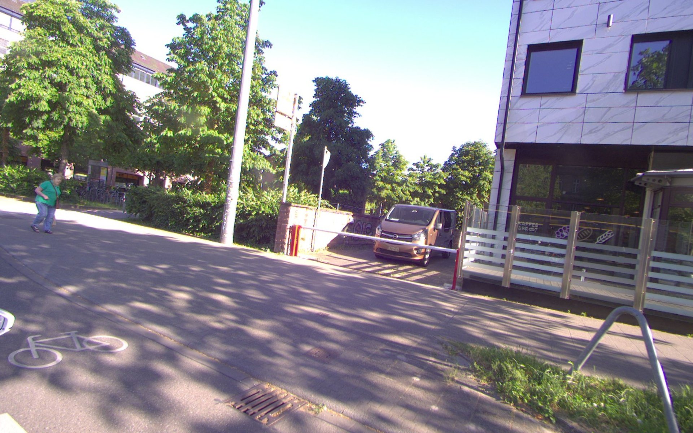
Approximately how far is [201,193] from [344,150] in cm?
1145

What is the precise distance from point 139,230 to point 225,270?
757 centimetres

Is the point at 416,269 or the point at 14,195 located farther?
the point at 14,195

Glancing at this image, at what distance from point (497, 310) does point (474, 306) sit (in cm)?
43

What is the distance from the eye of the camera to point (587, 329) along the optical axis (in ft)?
20.9

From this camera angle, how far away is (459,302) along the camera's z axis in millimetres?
7423

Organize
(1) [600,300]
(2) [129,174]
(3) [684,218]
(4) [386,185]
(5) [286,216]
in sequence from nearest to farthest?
(1) [600,300] < (5) [286,216] < (3) [684,218] < (4) [386,185] < (2) [129,174]

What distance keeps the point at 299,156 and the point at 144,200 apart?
11.6m

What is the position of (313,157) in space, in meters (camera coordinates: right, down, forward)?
(-2.38, -4.48, 24.24)

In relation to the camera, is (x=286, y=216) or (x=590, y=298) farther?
(x=286, y=216)

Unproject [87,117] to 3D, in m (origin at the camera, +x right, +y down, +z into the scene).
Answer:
(-14.17, -5.68, 19.36)

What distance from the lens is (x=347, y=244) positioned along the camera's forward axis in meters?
14.2

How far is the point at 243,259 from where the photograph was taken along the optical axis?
374 inches

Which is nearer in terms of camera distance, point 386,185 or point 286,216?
point 286,216

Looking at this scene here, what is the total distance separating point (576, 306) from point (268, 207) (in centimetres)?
951

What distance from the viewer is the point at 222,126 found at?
15.3 metres

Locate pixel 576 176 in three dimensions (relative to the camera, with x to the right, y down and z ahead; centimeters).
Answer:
(810, -169, 1261)

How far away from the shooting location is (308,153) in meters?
23.6

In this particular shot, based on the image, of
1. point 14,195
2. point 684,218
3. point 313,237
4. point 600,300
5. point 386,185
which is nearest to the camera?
point 600,300

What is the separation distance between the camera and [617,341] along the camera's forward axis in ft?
19.0

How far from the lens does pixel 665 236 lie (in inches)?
388

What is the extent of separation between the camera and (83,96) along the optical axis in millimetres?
21981

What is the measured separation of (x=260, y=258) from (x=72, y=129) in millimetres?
20451
